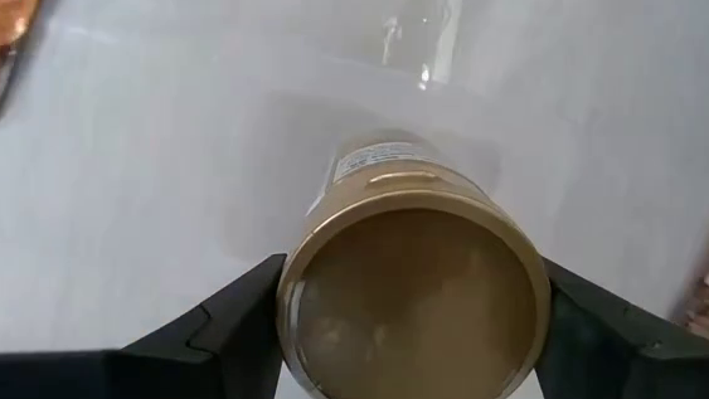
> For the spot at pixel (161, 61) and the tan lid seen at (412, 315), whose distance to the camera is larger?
The spot at pixel (161, 61).
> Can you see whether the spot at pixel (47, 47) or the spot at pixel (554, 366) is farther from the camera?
I'd go with the spot at pixel (47, 47).
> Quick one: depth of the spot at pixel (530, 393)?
The camera is 259 millimeters from the spot at pixel (530, 393).
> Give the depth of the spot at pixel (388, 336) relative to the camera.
I'd say 90 millimeters.
